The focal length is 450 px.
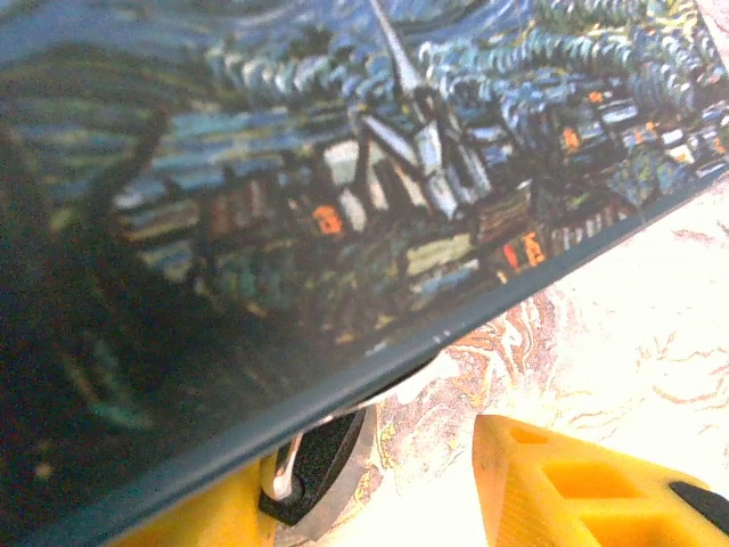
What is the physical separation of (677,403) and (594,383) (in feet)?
0.157

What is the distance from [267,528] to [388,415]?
0.045 m

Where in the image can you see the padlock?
[322, 456]

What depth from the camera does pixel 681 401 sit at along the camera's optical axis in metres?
0.176

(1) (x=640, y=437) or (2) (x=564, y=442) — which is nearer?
(2) (x=564, y=442)

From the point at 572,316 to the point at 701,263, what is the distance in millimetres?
94

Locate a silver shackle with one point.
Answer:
(277, 479)

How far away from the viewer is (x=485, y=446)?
0.084 meters

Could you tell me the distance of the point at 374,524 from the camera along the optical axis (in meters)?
0.111

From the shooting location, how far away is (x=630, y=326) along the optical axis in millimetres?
171

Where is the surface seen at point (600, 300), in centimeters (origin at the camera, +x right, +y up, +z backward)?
(8.6, -1.0, -16.6)

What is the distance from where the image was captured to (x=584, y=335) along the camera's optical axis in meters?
0.158

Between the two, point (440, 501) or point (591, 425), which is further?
point (591, 425)

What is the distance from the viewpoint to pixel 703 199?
0.216 metres

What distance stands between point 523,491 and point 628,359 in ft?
0.415

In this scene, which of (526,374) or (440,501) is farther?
(526,374)

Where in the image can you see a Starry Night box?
(342, 194)

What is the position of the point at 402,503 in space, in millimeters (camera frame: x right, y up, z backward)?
(8, -59, -115)

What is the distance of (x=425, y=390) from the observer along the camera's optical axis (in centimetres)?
12.5

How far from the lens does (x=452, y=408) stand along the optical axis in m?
0.128
